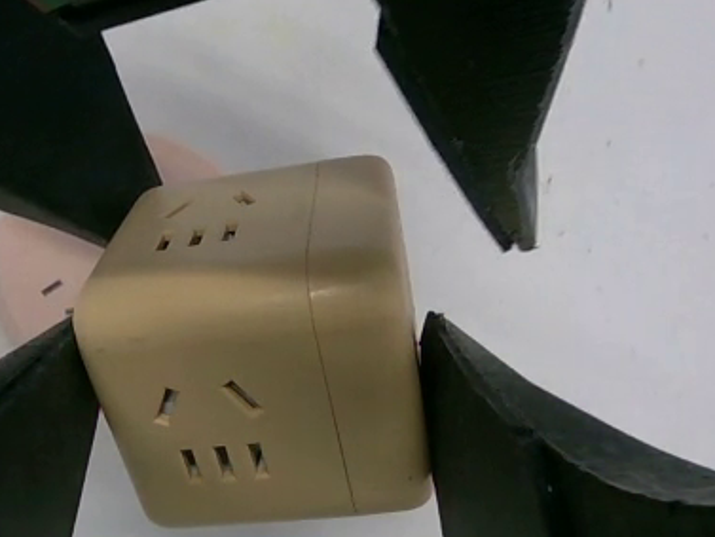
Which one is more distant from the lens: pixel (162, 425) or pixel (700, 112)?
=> Pixel (700, 112) is the farther one.
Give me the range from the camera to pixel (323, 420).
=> Estimated at 130 mm.
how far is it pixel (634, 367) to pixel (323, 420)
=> Estimated: 328 mm.
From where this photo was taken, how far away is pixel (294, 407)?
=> About 128 mm from the camera.
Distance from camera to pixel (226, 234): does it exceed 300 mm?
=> no
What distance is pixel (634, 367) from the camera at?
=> That's 418 mm.
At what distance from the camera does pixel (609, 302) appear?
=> Estimated at 422 mm.
